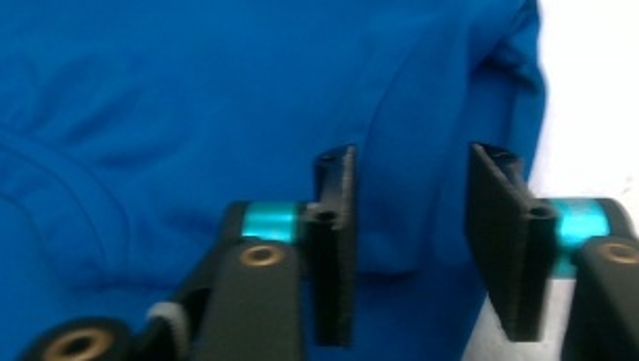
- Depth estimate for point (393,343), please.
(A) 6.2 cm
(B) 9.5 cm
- B
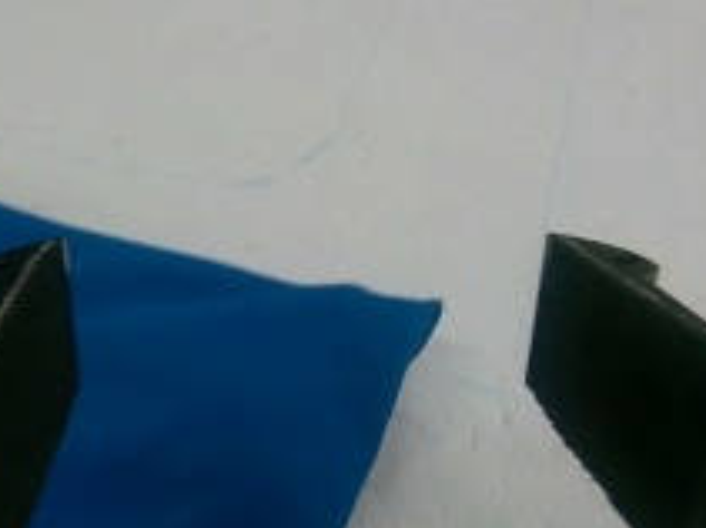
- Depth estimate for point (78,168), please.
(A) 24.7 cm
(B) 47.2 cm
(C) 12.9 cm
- A
